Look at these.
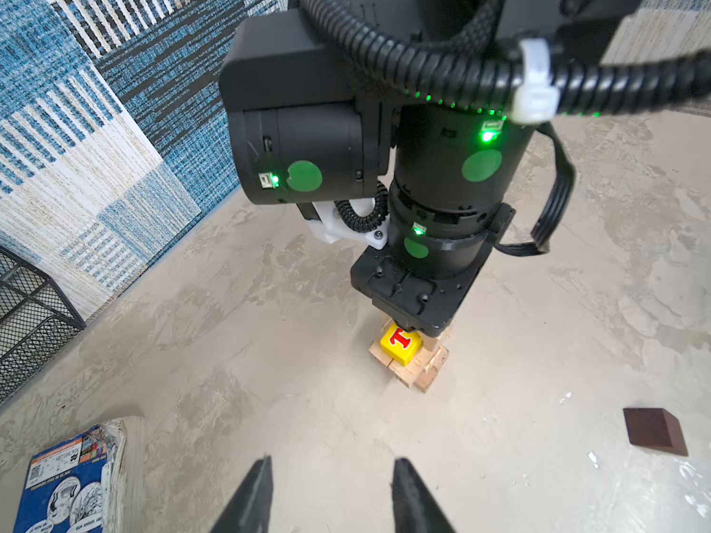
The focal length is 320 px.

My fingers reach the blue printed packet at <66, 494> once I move 277 mm left, 270 mm down and 140 mm forward.
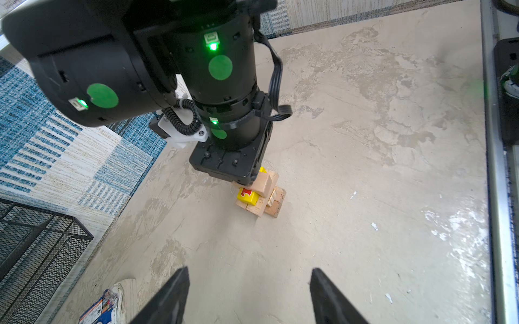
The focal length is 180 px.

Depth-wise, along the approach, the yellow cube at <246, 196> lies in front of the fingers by 172 mm.
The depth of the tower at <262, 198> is 299 mm.
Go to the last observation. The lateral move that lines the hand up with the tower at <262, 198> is 24 mm right.
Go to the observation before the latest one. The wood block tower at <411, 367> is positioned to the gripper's right.
